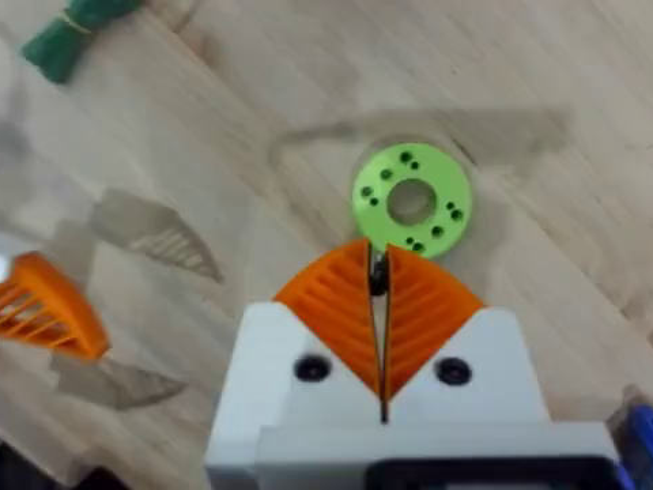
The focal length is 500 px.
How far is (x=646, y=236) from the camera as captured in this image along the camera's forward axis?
370 millimetres

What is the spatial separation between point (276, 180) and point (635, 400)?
34.9 cm

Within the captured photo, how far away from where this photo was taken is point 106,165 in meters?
0.388

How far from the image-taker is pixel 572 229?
37.3cm

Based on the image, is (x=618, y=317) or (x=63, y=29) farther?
(x=618, y=317)

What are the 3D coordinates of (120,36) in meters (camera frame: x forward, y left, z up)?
(0.367, 0.146, 0.149)

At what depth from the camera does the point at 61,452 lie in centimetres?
44.6

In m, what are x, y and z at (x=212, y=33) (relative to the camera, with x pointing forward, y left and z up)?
(0.361, 0.080, 0.151)

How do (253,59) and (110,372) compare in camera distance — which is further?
(110,372)

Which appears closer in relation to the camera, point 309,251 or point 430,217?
point 430,217

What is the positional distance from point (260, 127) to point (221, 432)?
0.295 m

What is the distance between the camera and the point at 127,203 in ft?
1.290

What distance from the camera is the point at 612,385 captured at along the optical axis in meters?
0.399

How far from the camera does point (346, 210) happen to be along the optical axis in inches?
15.05

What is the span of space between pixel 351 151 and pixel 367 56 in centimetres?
6.9

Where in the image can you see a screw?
[377,276]

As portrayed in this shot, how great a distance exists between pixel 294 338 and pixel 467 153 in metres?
0.279

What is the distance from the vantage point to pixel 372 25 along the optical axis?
352 millimetres
